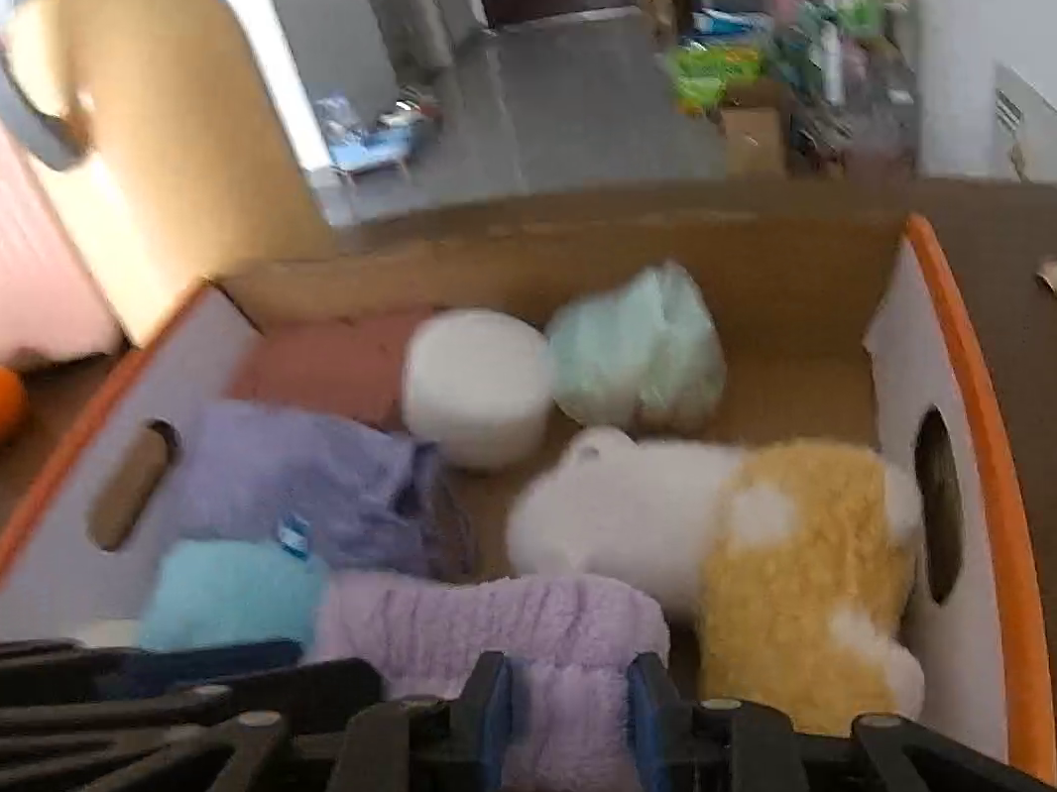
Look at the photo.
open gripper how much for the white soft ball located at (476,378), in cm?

About 5.7 cm

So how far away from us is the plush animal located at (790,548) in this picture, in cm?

About 17.3 cm

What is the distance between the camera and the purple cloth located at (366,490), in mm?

About 232 mm

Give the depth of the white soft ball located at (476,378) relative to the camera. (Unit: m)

About 0.268 m

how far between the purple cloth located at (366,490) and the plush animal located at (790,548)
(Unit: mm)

About 134 mm

